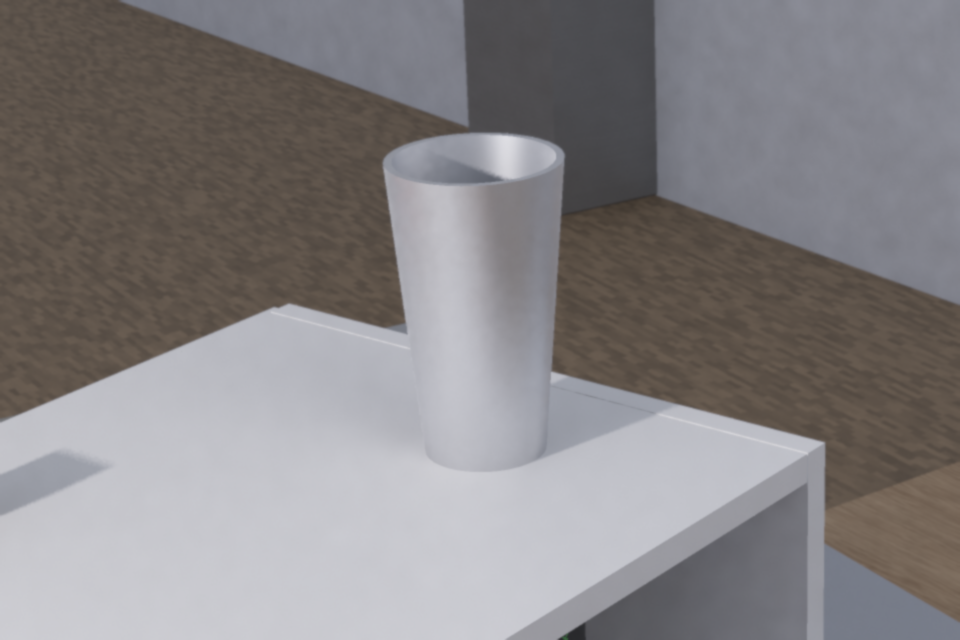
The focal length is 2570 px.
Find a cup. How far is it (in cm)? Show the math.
Location: (479, 290)
Edges: (473, 133), (473, 471)
Size in pixels = 471 - 133 = 338 px
True size: about 12.7 cm
Depth = focal length * true size / size in pixels = 2570 * 12.7 / 338 = 96.6 cm
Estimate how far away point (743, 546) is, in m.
0.993
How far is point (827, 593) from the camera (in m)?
1.218
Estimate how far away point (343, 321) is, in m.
1.111
